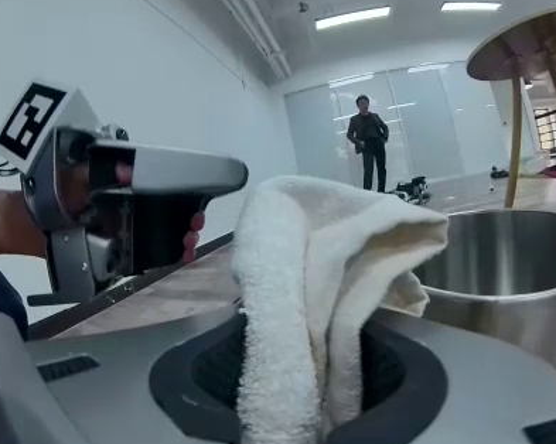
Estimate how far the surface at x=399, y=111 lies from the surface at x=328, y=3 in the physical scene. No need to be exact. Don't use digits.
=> two hundred forty-one centimetres
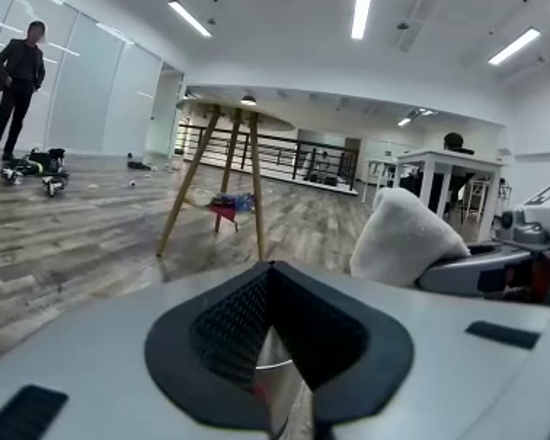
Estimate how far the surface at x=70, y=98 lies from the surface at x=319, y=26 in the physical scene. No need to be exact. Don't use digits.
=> five hundred seventeen centimetres
